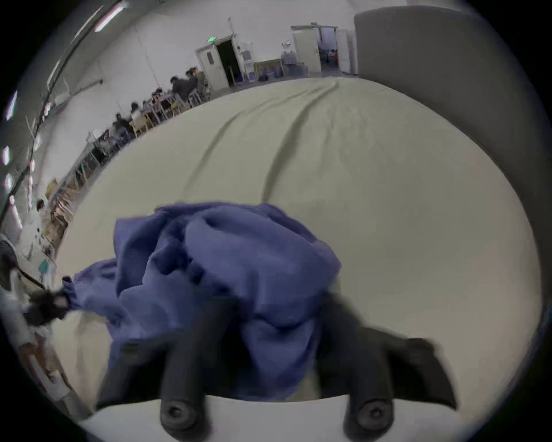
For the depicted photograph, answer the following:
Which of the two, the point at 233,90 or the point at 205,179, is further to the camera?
the point at 233,90

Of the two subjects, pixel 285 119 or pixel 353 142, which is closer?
pixel 353 142

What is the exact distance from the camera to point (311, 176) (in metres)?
0.190

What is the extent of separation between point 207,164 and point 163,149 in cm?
28.2

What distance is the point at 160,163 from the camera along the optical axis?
323mm

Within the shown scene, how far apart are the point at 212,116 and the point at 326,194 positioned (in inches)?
20.71

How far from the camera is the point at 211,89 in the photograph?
4.479m

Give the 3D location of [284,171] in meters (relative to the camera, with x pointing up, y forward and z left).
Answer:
(0.064, 0.203, -0.011)

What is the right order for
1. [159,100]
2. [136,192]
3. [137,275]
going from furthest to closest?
[159,100] > [136,192] > [137,275]

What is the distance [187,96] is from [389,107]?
4.796 meters

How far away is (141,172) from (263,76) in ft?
20.417

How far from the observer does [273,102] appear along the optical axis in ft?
1.336

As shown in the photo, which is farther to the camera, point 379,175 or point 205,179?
point 205,179

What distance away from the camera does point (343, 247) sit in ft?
0.442

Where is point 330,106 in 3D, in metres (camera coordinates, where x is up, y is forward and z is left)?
(0.290, 0.330, -0.138)

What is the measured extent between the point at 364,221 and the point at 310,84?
0.711 metres

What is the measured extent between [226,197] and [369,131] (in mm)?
273

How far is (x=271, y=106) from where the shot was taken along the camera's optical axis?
38.6cm

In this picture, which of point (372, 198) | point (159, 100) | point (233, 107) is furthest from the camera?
point (159, 100)

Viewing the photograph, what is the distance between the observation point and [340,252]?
5.25 inches

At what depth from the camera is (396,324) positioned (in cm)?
8.9

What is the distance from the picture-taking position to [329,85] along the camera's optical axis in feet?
1.609

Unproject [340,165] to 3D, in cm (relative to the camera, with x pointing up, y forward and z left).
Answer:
(7.2, 19.5, -8.4)
